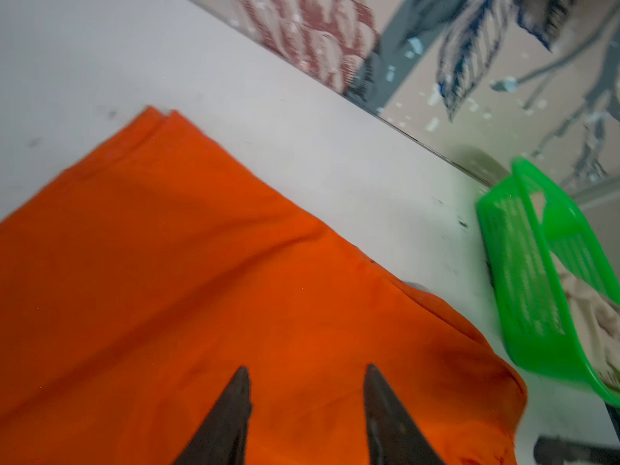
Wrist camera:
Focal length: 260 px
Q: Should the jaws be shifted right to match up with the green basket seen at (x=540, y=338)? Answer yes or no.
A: Yes.
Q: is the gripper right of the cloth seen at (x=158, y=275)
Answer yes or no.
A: Yes.
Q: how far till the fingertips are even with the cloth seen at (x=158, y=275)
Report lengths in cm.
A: 10.7 cm.
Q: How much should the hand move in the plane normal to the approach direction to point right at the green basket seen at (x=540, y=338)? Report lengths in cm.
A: 32.7 cm right, 20.1 cm down.
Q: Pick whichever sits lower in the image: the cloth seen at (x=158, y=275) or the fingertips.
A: The fingertips.
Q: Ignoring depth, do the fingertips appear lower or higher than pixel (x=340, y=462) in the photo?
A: Higher.
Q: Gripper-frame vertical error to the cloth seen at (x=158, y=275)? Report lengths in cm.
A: 3.6 cm down.
